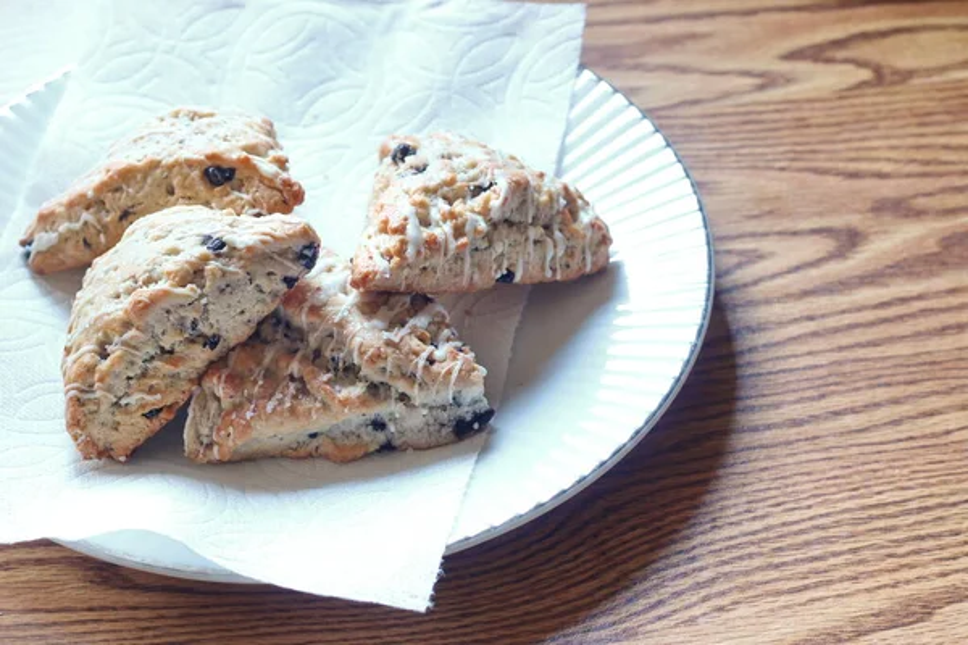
What depth would a depth sensor at the camera report for the triangular scone at pixel (x=341, y=378)?
0.531 m
How much does the triangular scone at pixel (x=341, y=378) measure along its longest side?
0.098 m
